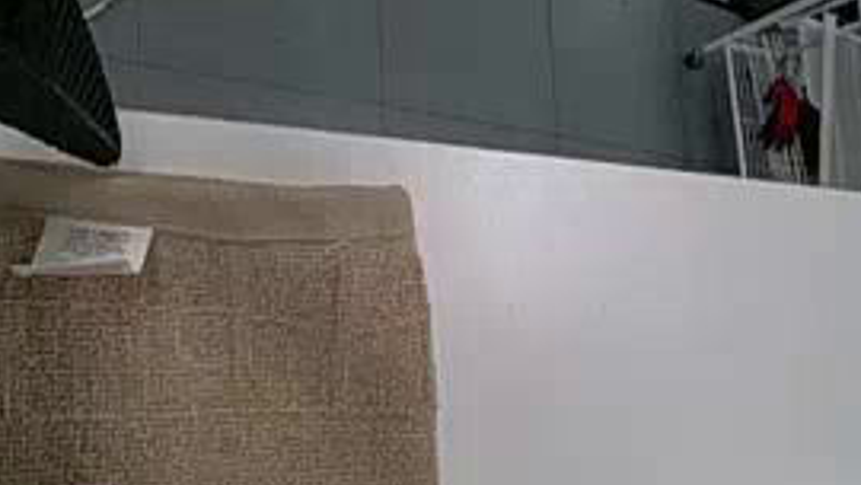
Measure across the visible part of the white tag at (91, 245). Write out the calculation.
True size ~ 2.9 cm
Endpoints: (36, 247), (147, 244)
Apparent size = sqrt((147 - 36)**2 + (247 - 244)**2) = 111 px
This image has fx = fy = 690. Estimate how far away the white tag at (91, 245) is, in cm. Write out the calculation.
Distance = focal length * true size / apparent size = 690 * 2.9 / 111 = 18.0 cm
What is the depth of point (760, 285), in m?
0.347
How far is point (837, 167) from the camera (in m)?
1.619
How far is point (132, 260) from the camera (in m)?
0.199
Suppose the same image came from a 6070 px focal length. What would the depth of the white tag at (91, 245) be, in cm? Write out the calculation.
Distance = focal length * true size / apparent size = 6070 * 2.9 / 111 = 158.6 cm
